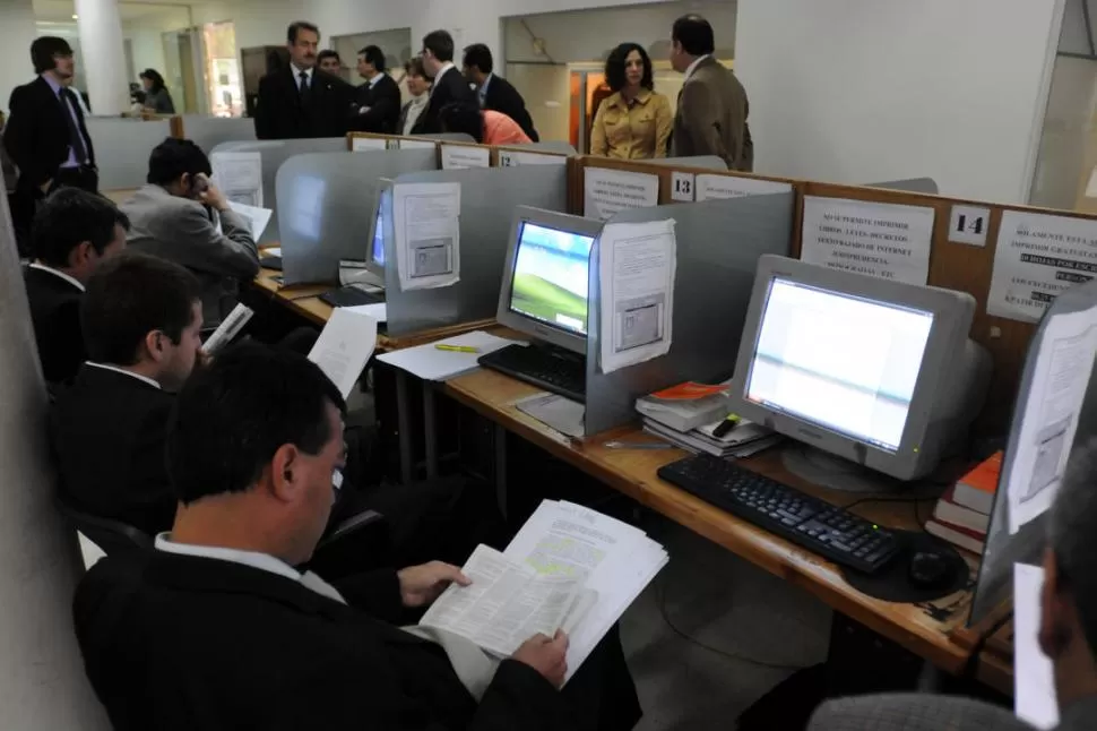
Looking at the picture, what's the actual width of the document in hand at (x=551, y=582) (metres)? 0.25 m
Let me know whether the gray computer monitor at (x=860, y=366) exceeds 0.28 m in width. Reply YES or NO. YES
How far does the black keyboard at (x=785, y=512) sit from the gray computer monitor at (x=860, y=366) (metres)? 0.30 m
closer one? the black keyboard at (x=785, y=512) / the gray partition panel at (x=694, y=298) The black keyboard
